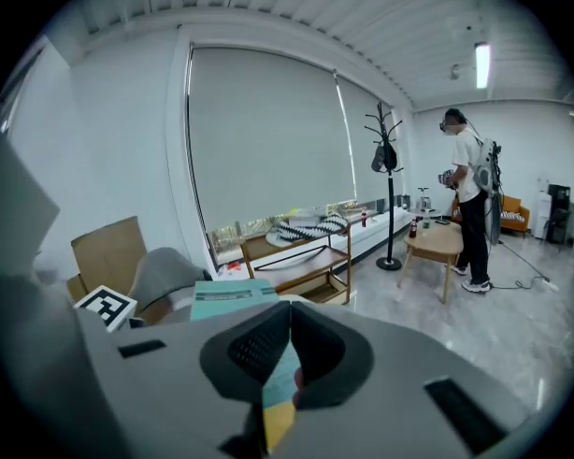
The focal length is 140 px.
### From the camera's point of view, is pixel <339, 301> or pixel <408, 144> farther away?
pixel <408, 144>

### What's the distance to pixel <405, 141> from the camera position? In m, please.
2.20

### Find the distance between pixel <167, 301> and the camera. In m, please.
0.74

